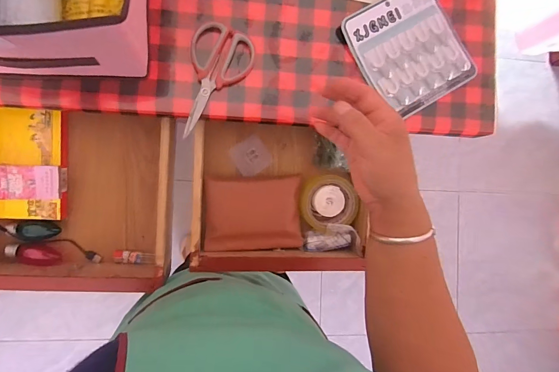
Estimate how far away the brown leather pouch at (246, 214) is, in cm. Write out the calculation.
Opposite edges: (202, 213), (299, 213)
True size: about 17.0 cm
Size in the image = 299 - 202 = 97 px
Focal length: about 320 px
Distance = focal length * true size / size in the image = 320 * 17.0 / 97 = 56.1 cm
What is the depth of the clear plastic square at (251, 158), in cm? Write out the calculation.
Opposite edges: (241, 141), (260, 173)
True size: about 6.9 cm
Size in the image = sqrt((260 - 241)^2 + (173 - 141)^2) = 37 px
Distance = focal length * true size / size in the image = 320 * 6.9 / 37 = 59.7 cm
